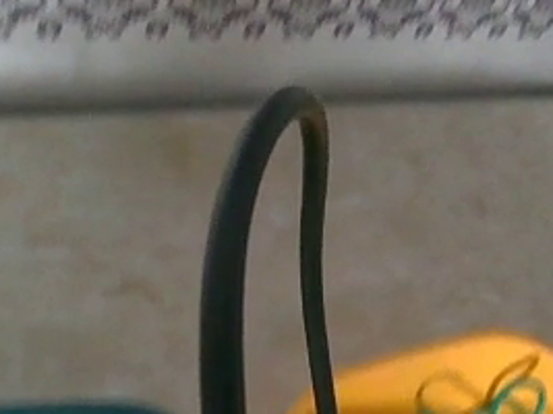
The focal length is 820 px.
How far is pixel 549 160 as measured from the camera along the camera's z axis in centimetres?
55.5

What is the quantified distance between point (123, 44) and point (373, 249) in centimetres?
18.2

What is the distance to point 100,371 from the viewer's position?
368 mm

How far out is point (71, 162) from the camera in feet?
1.431

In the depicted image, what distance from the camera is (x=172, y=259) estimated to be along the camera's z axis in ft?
1.369

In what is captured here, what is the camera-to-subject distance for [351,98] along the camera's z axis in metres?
0.556

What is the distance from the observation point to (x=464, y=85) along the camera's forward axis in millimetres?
592

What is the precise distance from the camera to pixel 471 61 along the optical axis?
0.573m

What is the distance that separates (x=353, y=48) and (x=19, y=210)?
0.776 feet

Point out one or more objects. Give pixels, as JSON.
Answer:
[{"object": "black cable", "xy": [224, 344]}]

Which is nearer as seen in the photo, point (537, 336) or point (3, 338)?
point (3, 338)

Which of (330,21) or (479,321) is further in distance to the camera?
(330,21)

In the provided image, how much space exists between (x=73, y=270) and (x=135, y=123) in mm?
108

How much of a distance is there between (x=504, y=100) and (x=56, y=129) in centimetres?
31.4

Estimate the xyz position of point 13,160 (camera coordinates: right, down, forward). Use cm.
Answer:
(-13.9, -2.5, 42.6)

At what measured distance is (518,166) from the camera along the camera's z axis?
0.541 m

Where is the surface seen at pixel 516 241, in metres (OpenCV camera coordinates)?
(0.145, 0.021, 0.498)

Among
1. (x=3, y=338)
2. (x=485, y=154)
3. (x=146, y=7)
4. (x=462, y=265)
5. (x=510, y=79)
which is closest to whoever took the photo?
(x=3, y=338)
